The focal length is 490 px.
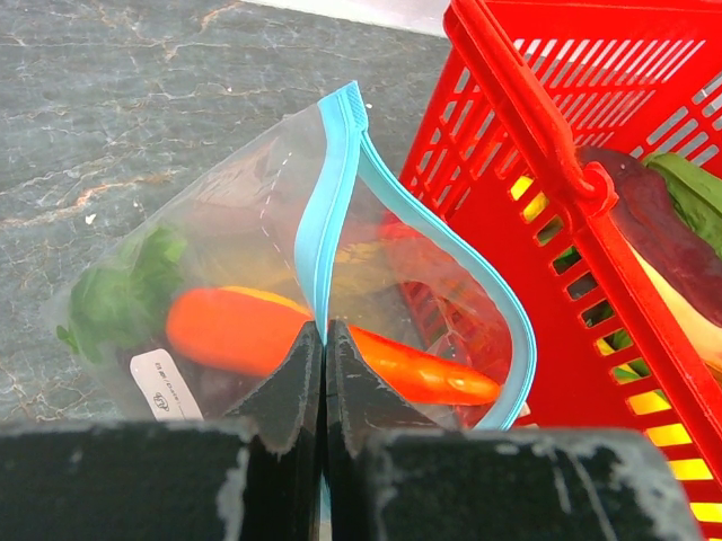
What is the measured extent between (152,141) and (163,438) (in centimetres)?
47.0

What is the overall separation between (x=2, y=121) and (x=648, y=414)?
1.697 ft

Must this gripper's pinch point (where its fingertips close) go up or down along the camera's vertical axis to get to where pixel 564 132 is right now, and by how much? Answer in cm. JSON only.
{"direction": "up", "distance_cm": 8.5}

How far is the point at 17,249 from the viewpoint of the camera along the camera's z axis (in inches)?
14.11

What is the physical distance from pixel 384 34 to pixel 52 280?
0.498m

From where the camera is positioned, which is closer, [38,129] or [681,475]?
[681,475]

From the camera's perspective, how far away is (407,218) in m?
0.179

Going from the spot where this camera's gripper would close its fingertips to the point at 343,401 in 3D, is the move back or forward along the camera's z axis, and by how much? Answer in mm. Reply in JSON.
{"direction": "back", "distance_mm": 62}

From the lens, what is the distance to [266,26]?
56.9 centimetres

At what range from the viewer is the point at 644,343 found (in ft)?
0.715

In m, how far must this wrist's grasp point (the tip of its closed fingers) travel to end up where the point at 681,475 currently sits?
0.188

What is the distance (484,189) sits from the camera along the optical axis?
1.010ft

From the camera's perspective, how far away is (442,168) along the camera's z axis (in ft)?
1.142

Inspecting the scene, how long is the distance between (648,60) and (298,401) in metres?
0.453

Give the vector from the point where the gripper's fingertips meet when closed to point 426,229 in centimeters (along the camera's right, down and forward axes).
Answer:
(3.6, -3.4, 3.6)

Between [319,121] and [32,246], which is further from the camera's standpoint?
[32,246]

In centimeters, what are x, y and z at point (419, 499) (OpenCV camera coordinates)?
(0.4, 1.4, 3.1)

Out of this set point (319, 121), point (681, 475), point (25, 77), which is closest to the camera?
point (319, 121)

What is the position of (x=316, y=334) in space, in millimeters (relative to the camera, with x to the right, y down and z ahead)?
(-12, 17, 131)

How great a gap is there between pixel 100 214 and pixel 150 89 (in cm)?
15.4

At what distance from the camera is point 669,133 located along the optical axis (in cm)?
47.6

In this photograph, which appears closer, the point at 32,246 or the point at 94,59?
the point at 32,246

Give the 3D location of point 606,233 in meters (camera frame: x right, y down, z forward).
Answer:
(0.111, -0.017, 0.228)

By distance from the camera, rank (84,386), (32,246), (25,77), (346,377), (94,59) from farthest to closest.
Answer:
(94,59)
(25,77)
(32,246)
(84,386)
(346,377)

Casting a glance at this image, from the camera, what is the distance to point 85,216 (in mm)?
389

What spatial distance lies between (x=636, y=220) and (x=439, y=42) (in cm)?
39.3

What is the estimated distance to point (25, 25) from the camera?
17.96 inches
